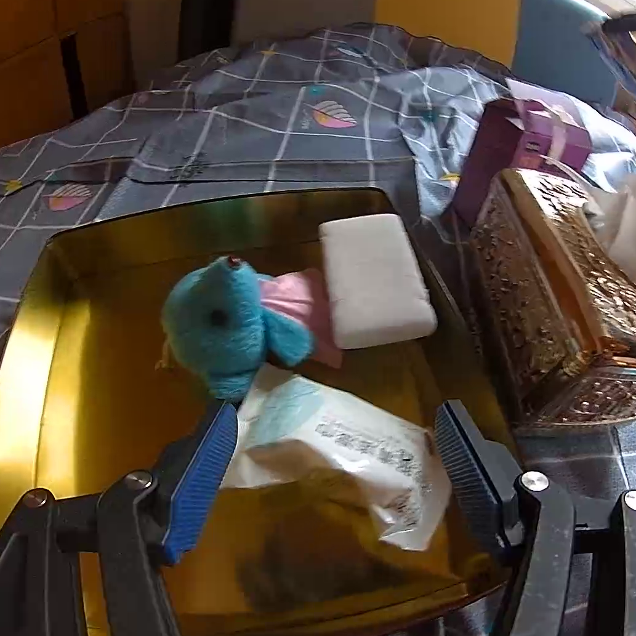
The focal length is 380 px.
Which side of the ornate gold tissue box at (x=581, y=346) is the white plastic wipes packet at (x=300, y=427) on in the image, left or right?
left
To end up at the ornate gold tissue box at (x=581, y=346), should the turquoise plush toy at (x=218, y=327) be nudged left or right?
right
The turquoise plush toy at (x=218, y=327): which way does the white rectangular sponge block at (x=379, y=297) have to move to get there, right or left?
left
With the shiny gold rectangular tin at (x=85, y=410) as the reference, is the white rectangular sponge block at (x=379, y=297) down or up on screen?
up
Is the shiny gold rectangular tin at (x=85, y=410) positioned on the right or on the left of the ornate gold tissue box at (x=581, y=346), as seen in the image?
left
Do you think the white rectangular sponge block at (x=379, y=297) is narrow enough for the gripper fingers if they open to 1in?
no
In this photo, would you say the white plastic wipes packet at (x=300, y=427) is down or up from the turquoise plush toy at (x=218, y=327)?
down
